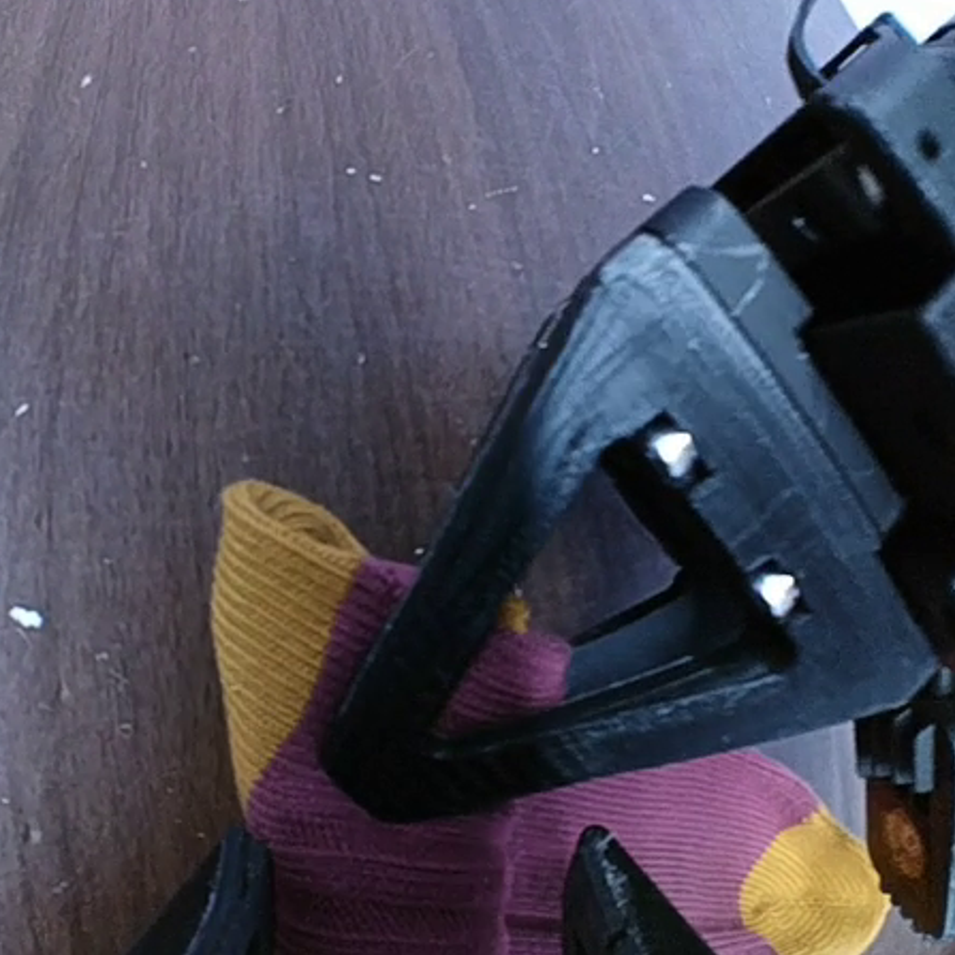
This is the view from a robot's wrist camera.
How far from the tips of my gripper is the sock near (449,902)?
Approximately 13 mm.
